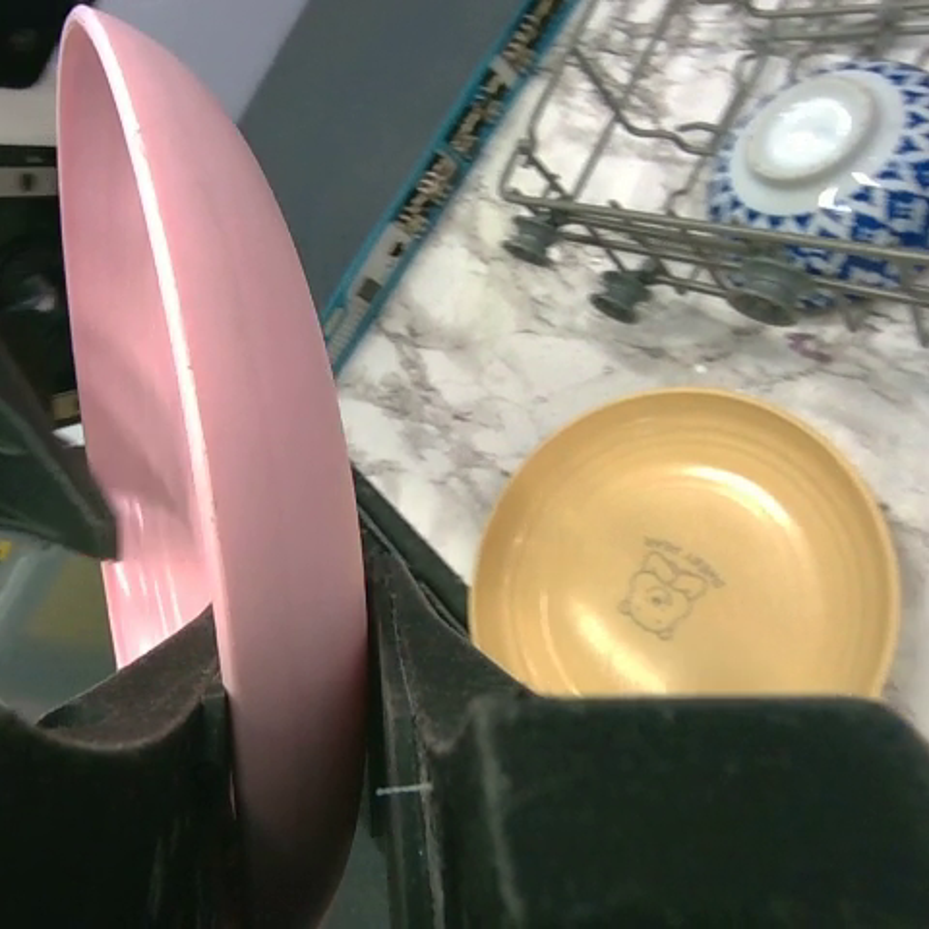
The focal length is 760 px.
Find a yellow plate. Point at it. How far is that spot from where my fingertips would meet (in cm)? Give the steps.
Where the fingertips would meet: pixel (332, 569), depth: about 14.9 cm
Yellow plate: pixel (686, 546), depth: about 37.2 cm
Forward = object depth - fingertip depth = 37.2 - 14.9 = 22.3 cm
Right of the fingertips: about 16.5 cm
Down from the fingertips: about 1.8 cm
Distance = sqrt(forward^2 + right^2 + down^2) = sqrt(22.3^2 + 16.5^2 + 1.8^2) = 27.8 cm
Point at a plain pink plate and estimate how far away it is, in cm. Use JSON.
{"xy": [215, 449], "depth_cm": 8.3}
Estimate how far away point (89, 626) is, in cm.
74.8
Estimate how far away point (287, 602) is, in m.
0.088
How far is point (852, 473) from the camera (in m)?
0.310
